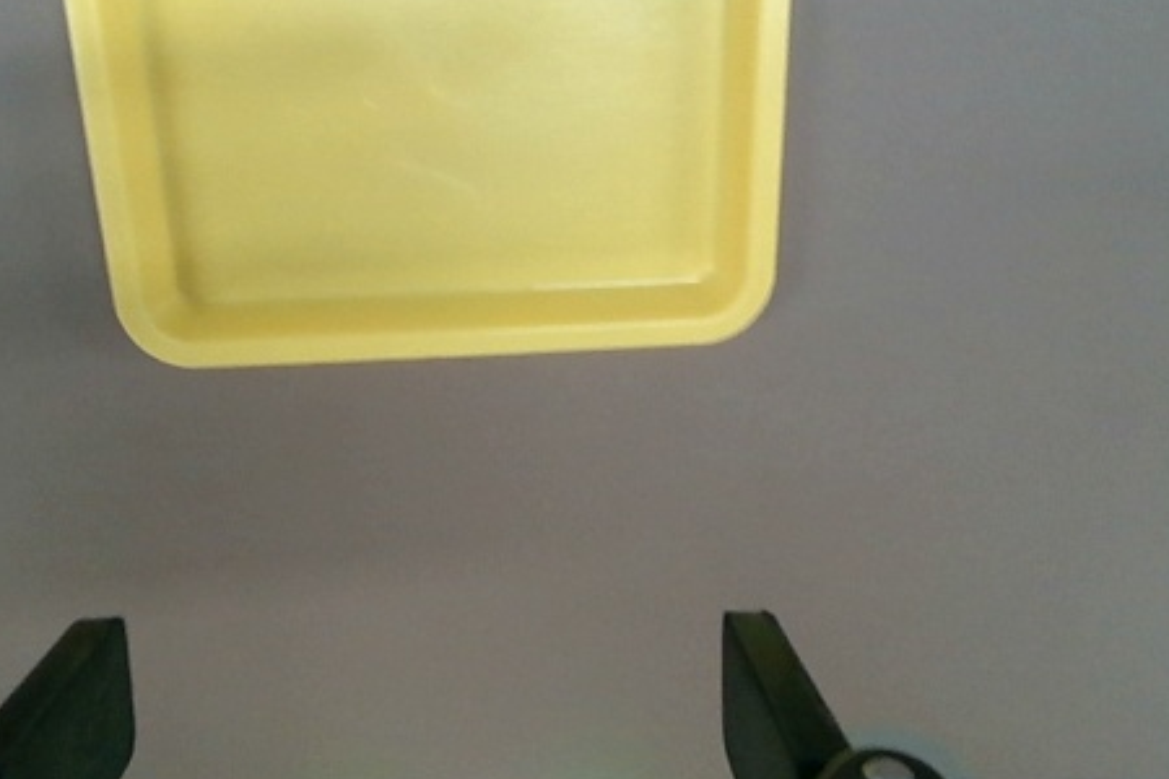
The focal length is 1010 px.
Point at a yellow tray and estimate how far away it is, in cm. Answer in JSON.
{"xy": [424, 68], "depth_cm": 49.6}
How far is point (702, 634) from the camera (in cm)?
60.7
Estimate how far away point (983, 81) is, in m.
0.505
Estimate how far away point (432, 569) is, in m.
0.587
